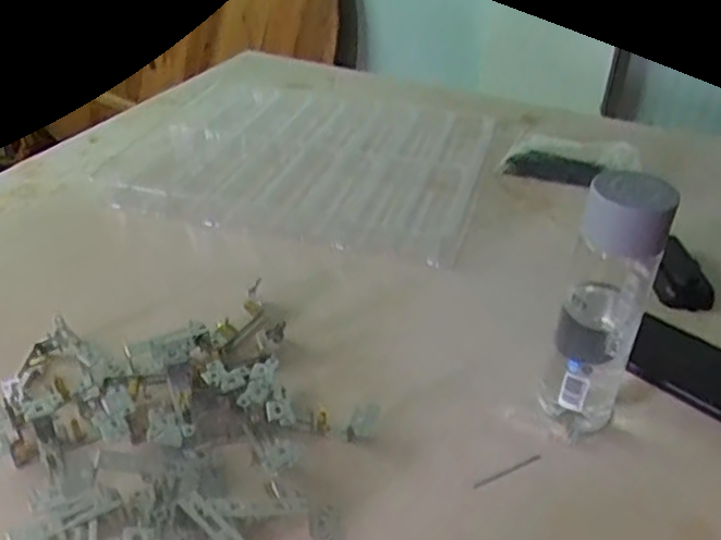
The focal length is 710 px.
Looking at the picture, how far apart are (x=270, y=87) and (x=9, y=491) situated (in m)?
0.731

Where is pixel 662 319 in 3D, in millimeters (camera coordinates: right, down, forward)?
(290, 47, 680)

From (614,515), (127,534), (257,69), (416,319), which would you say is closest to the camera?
(127,534)

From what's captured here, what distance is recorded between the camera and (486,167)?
89.4cm

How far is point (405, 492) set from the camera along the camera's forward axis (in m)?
0.506

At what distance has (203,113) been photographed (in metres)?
1.001

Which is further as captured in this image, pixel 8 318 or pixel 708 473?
pixel 8 318

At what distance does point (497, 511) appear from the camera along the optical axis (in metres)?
0.499

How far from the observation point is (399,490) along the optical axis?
0.508 metres

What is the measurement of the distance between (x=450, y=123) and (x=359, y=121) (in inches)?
4.99

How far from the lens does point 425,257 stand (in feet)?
2.405

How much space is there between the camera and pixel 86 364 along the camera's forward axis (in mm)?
580

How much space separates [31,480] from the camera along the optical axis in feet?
1.644

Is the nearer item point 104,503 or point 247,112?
point 104,503

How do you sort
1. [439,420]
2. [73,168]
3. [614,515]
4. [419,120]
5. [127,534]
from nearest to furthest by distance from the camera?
[127,534] < [614,515] < [439,420] < [73,168] < [419,120]

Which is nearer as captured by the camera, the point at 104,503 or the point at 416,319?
the point at 104,503

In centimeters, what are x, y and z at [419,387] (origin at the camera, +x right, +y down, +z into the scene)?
(4.8, 9.4, 56.9)

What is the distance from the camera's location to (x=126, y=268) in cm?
72.0

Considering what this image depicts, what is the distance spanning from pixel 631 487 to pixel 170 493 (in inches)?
12.92

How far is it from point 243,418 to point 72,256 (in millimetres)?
311

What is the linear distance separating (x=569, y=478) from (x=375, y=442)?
14.4 cm

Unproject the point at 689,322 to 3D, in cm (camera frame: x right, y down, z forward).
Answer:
(31.3, 5.0, 67.4)

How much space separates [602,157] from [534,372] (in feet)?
1.318
